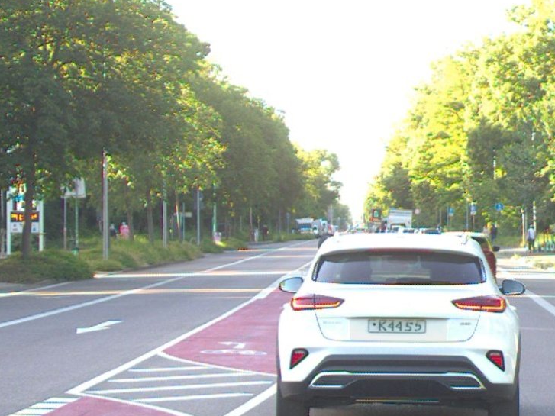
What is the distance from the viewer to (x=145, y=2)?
259ft

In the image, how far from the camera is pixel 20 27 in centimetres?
7830

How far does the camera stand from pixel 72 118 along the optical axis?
76169mm

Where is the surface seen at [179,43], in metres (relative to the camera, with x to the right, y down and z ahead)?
(-2.88, -4.80, 77.78)

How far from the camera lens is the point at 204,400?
75.8 feet

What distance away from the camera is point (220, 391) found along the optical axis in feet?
80.1

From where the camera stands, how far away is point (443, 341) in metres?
18.2

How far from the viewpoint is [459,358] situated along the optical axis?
1812 cm

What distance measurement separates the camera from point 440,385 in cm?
1810

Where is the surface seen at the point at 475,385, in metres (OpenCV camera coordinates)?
(1.37, 1.22, 18.11)

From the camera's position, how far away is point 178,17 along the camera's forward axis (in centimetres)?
7933
